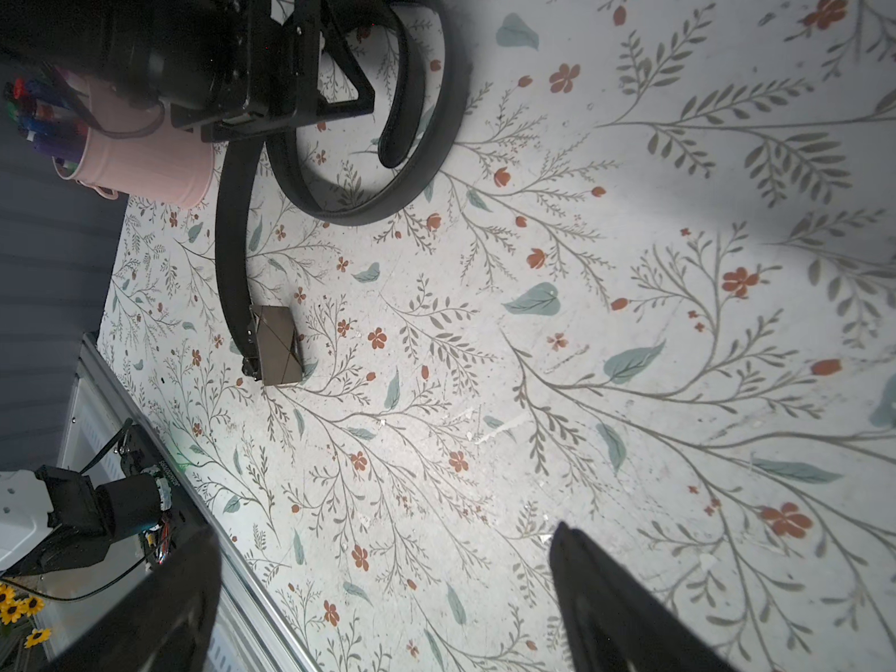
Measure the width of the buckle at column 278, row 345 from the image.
3.7 centimeters
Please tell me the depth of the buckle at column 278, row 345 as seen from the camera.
33.7 centimeters
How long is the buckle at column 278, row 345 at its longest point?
6.6 centimeters
